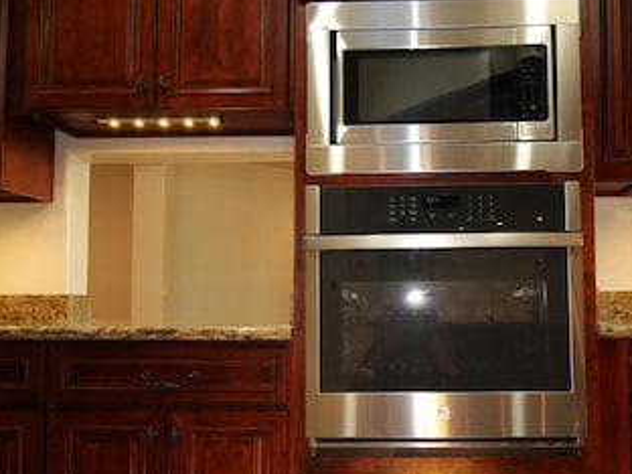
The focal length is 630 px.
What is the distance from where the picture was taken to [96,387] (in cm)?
185

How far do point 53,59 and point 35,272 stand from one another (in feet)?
2.72

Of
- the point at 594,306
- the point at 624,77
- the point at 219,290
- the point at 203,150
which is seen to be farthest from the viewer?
the point at 219,290

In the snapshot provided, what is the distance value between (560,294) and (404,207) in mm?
497

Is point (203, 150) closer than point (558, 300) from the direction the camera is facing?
No

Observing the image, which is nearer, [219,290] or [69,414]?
[69,414]

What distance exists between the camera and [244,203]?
5.45 m

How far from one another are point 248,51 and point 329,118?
0.48 m

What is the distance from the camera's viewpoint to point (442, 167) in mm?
1761

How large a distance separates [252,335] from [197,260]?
3662mm

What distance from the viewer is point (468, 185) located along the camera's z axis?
1.76m

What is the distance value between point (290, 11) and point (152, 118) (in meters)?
0.61

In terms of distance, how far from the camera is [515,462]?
5.44ft

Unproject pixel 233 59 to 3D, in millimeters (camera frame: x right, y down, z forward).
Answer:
(-257, -577, 2145)

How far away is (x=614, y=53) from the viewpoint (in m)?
2.05

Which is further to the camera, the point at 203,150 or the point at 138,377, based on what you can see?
the point at 203,150

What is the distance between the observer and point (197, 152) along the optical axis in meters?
2.52

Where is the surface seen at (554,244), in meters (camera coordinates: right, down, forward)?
(0.66, 0.02, 1.67)

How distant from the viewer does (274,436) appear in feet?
5.78

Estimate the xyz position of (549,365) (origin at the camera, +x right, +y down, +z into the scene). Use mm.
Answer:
(650, 356, 1664)

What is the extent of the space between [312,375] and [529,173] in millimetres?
835

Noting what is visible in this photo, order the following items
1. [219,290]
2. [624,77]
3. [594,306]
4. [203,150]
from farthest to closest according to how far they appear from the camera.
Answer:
[219,290] → [203,150] → [624,77] → [594,306]

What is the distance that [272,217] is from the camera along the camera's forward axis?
546 cm
